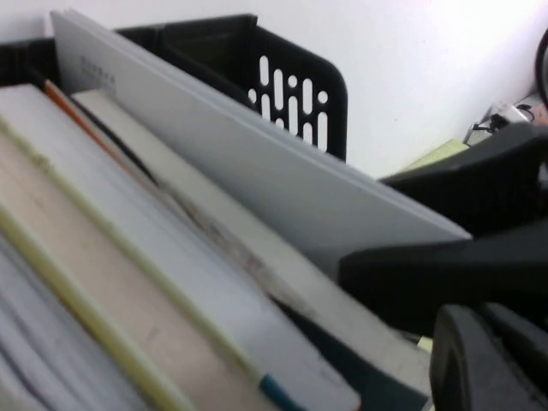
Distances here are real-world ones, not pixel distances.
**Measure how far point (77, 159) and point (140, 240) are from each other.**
4.5 cm

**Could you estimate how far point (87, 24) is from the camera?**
24.0 cm

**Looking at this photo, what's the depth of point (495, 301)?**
12.3 cm

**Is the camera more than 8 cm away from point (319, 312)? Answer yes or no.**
yes

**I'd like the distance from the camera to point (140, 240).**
14.6 cm

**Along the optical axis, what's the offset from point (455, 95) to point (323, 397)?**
-64.3 cm

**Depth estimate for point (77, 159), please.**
17.2 cm

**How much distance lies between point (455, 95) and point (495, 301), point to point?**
69.7 cm

